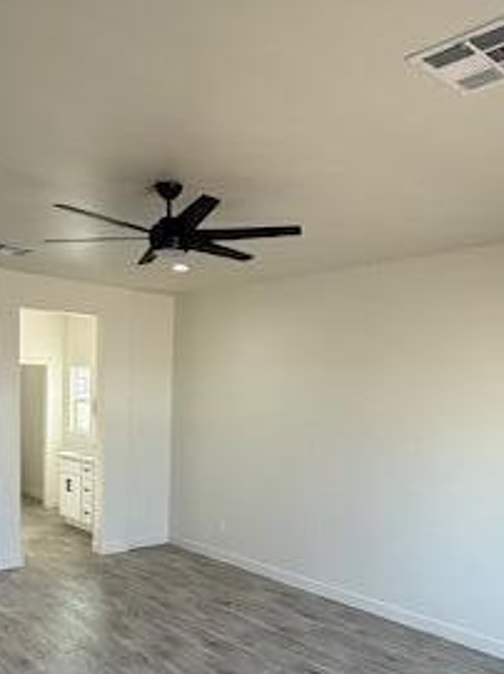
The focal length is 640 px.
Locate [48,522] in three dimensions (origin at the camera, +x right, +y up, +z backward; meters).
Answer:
(-2.56, -2.36, -7.63)

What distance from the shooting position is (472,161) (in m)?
3.12

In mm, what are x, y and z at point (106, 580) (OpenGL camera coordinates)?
(-1330, -2224, -5430)

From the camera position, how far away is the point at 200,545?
256 inches

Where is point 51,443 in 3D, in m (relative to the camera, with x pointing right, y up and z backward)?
(-2.75, -1.50, -8.53)

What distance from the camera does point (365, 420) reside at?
5147 millimetres

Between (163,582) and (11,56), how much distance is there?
173 inches

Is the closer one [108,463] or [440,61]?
[440,61]

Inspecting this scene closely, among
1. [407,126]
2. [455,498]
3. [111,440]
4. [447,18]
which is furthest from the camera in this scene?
[111,440]

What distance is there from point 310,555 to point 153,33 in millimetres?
4337

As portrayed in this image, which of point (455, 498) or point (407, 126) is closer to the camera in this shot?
point (407, 126)

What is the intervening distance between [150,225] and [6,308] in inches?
88.6

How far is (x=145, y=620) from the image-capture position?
4461mm

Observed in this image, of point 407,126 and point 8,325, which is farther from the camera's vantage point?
point 8,325

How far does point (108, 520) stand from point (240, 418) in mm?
1776

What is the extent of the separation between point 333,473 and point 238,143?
10.3 feet

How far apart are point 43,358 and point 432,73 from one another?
284 inches

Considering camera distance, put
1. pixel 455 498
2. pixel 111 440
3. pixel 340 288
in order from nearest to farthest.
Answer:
pixel 455 498 < pixel 340 288 < pixel 111 440

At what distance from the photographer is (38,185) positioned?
357 cm

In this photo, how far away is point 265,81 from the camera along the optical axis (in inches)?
97.4

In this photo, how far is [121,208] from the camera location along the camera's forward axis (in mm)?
3947

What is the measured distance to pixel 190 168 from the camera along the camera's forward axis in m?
3.30

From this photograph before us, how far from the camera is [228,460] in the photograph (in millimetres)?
6317
